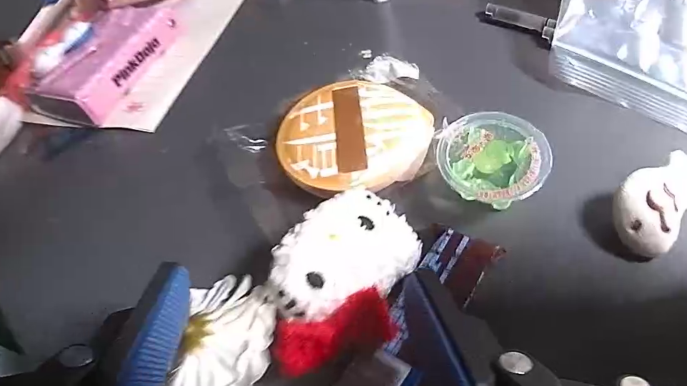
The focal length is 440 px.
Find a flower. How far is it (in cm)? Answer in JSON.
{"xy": [221, 350], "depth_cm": 13.9}
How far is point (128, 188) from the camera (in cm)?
24.7
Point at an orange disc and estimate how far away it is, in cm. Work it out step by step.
Pixel: (353, 143)
Opposite edges: (275, 144), (432, 128)
Apparent size = √((432 − 275)² + (144 − 128)²) = 158 px
Actual size ≈ 7.4 cm
Distance = focal length × actual size ÷ apparent size = 440 × 7.4 ÷ 158 = 20.6 cm
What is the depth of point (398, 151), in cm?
18.6
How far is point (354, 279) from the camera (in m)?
0.141
